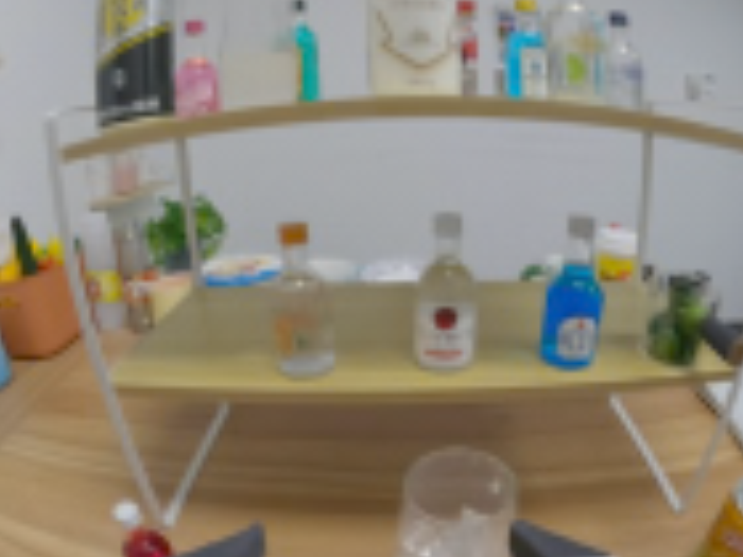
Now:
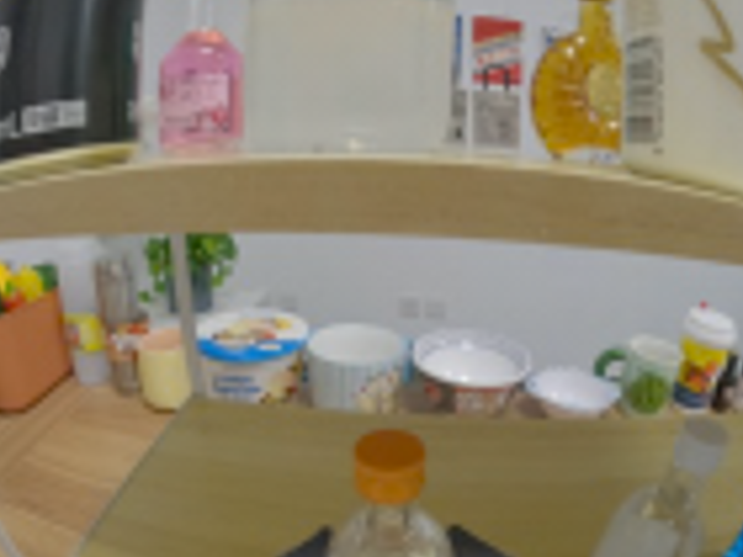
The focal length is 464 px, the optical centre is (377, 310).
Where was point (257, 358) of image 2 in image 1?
[244, 282]
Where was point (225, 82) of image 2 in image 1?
[210, 85]
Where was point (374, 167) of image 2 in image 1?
[252, 109]
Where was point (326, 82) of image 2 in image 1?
[245, 87]
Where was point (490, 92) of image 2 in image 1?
hidden
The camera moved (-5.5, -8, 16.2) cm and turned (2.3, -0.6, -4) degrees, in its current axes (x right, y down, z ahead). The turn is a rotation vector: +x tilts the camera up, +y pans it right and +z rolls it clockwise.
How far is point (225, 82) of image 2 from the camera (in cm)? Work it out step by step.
In image 1: (210, 85)
Lens distortion: too large to triangulate
Estimated depth: about 18.2 cm
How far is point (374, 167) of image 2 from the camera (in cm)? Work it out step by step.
In image 1: (252, 109)
Lens distortion: too large to triangulate
Estimated depth: about 6.1 cm
